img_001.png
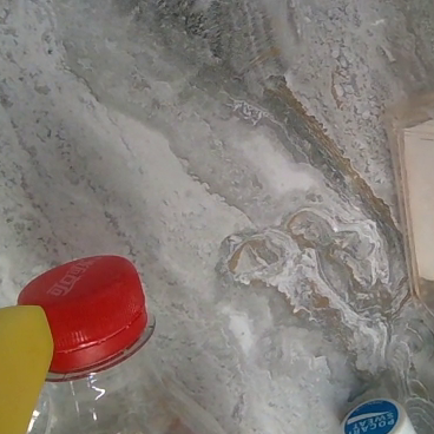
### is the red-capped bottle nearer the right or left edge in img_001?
left

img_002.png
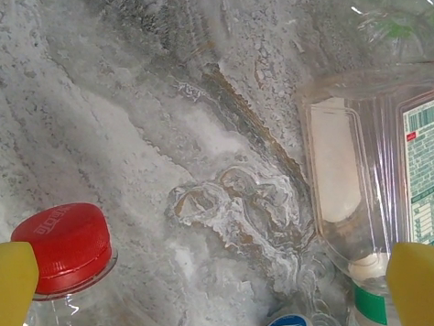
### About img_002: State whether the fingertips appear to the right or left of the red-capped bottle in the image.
right

